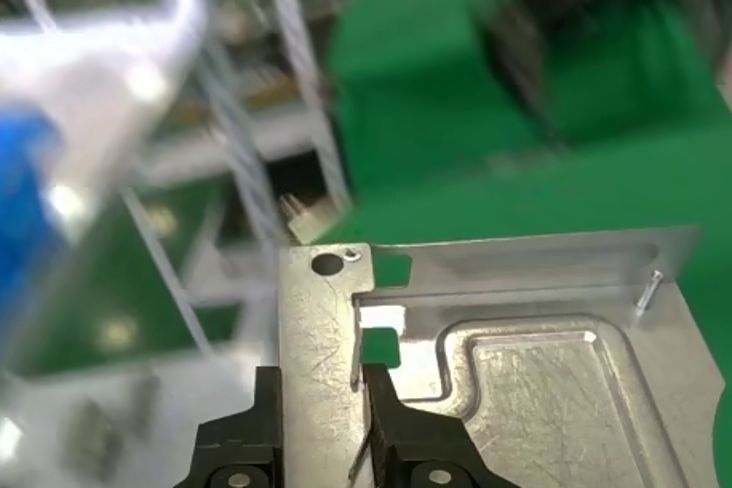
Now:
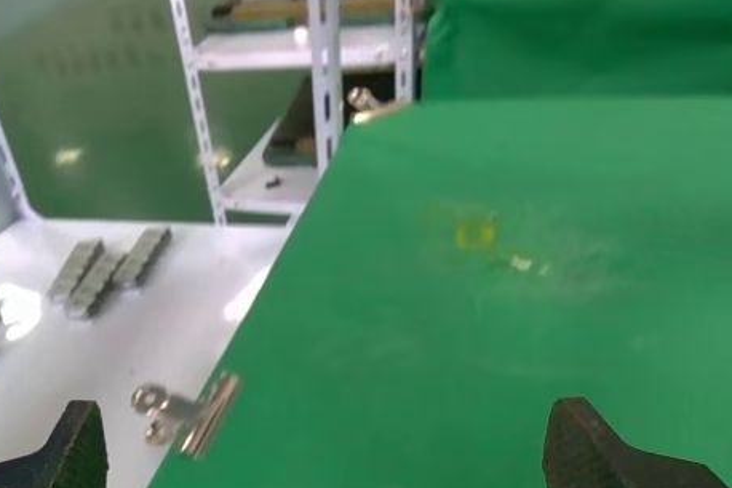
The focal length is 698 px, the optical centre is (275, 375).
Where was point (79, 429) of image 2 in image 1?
on the gripper
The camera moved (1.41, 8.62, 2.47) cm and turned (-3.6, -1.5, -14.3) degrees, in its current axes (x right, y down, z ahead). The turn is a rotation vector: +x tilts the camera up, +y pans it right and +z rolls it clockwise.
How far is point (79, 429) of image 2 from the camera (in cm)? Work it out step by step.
Same point in image 1: it moves with the camera, so can't triangulate
Depth ≈ 14.1 cm
